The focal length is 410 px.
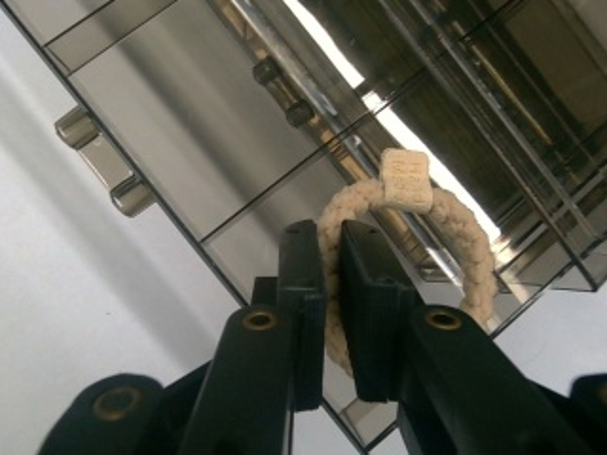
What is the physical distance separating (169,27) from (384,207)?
0.172 metres

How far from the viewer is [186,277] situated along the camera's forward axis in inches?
7.71

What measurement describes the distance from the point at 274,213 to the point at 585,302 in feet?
0.600

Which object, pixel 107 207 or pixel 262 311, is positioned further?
pixel 107 207

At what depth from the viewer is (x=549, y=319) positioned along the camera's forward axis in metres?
0.230

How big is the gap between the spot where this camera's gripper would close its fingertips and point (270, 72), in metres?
0.122

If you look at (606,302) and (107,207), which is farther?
(606,302)

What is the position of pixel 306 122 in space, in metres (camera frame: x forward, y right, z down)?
(0.205, 0.001, -0.052)

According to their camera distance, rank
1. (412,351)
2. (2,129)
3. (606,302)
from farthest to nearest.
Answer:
(606,302) → (2,129) → (412,351)

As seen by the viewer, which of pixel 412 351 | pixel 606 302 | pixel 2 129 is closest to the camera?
pixel 412 351

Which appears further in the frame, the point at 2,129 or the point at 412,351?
the point at 2,129

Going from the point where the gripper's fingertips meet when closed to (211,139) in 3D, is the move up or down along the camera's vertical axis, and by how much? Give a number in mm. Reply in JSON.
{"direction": "up", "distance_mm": 50}

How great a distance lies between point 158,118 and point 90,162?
9.1 centimetres

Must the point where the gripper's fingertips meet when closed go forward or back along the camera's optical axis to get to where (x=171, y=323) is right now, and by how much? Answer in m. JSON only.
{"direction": "forward", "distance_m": 0.080}

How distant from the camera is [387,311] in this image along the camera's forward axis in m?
0.072

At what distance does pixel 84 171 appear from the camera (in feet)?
0.630

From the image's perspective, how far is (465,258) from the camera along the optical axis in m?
0.093

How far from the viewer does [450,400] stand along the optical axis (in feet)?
0.176

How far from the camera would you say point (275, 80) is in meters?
0.198

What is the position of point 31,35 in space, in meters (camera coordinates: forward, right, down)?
(0.189, -0.128, -0.090)

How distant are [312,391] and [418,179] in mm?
49

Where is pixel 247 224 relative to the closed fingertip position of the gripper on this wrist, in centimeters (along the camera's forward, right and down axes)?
(9.1, -3.4, -0.8)

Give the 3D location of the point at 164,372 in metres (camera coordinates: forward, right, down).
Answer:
(0.190, -0.065, 0.068)

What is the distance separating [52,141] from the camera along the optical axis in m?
0.190

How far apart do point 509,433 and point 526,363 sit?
20.8 centimetres

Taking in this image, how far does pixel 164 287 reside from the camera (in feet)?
0.634
